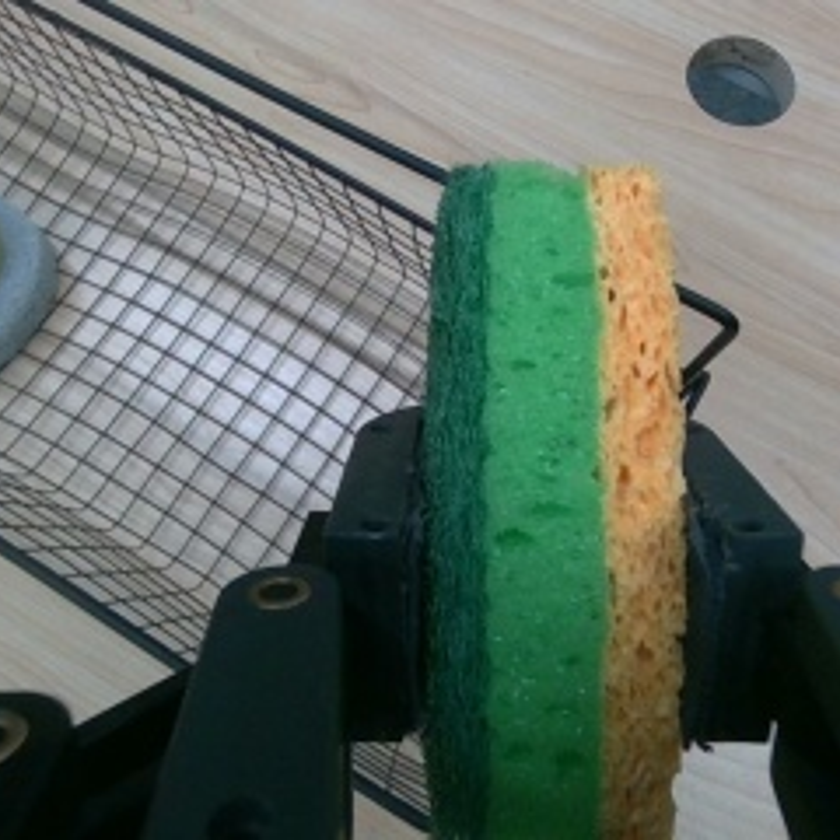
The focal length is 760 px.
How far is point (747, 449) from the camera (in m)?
0.30
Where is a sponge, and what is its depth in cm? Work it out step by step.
Position in the image: (551, 407)
Edge pixels: (428, 500), (680, 500)
Size in pixels = 680 − 428 = 252 px
Physical size ≈ 2.5 cm
Distance from the camera = focal length × physical size ÷ size in pixels = 760 × 2.5 ÷ 252 = 7.5 cm
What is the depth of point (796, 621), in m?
0.07
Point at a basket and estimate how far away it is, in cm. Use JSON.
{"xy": [134, 463], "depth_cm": 28.9}
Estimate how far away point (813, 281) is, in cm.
31.7
